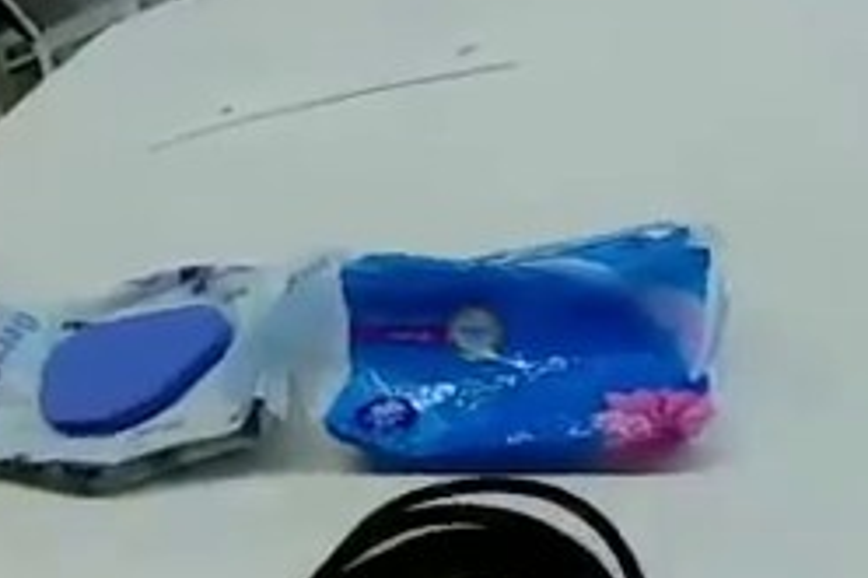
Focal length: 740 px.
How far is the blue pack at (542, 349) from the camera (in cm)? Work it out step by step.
True span: about 12.9 cm
Edge pixels: (352, 356), (720, 343)
Span in the image = sqrt((720 - 352)^2 + (356 - 343)^2) = 368 px
Distance from the camera = focal length * true span / span in the image = 740 * 12.9 / 368 = 25.9 cm
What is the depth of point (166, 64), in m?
0.755
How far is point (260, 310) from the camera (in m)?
0.326
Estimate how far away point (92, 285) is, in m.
0.428
